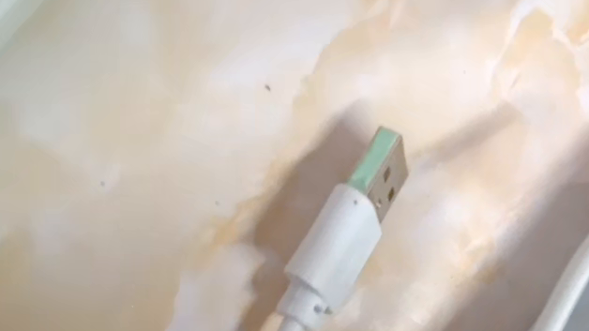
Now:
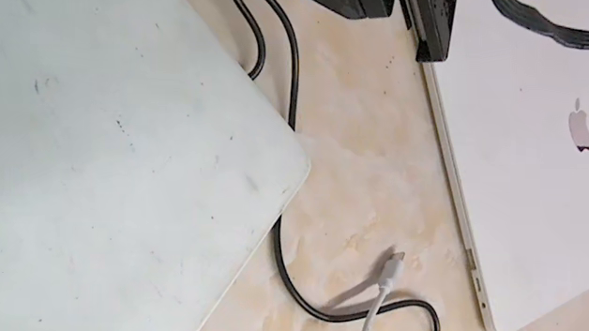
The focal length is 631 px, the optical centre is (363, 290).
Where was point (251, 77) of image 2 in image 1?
out of view
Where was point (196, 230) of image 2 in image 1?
out of view
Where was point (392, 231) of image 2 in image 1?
out of view
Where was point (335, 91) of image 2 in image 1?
out of view
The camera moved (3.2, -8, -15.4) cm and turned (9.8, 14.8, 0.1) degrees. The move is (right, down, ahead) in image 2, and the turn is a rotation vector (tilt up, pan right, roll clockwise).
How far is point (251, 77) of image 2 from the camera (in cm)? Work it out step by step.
Same point in image 1: out of view, so can't triangulate
Estimated depth ≈ 29.0 cm
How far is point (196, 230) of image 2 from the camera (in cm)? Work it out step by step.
Same point in image 1: out of view, so can't triangulate
Estimated depth ≈ 25.3 cm
